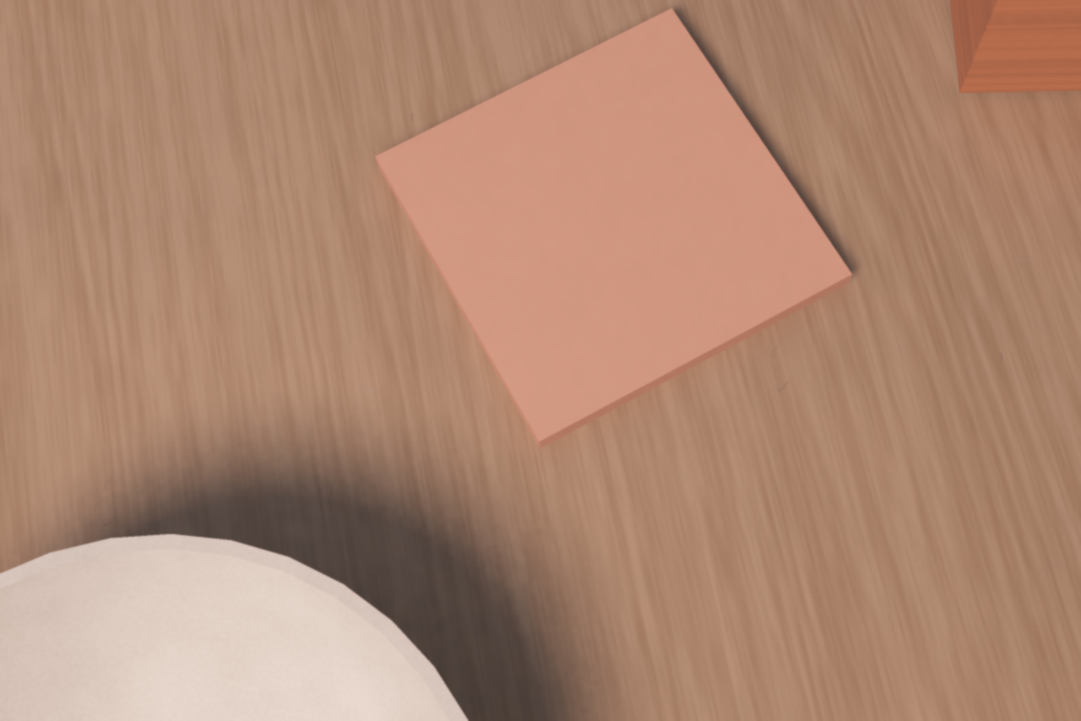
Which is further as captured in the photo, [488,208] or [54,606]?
[488,208]

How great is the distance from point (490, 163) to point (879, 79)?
100mm

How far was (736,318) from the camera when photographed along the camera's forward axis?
1.221 feet

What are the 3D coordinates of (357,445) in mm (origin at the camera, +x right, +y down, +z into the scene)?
(-43, 20, 371)

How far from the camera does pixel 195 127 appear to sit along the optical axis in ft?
1.319

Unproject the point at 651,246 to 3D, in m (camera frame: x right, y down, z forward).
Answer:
(0.026, -0.027, 0.379)

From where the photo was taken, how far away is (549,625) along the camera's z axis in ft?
1.165

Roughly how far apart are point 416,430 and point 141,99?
115 millimetres

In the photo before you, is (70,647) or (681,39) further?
(681,39)

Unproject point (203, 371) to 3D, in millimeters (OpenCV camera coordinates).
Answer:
(-80, 3, 379)

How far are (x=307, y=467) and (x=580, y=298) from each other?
7.5cm

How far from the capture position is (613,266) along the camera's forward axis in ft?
1.241

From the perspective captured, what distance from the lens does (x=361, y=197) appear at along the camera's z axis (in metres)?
0.394

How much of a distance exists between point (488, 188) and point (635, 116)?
41 mm

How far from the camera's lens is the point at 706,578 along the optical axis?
357 millimetres

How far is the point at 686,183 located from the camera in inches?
15.15

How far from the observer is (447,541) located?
0.363 meters

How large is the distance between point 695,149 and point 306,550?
0.134m

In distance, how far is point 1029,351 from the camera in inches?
14.67

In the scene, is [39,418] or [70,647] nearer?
[70,647]

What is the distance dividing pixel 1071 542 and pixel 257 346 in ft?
0.633
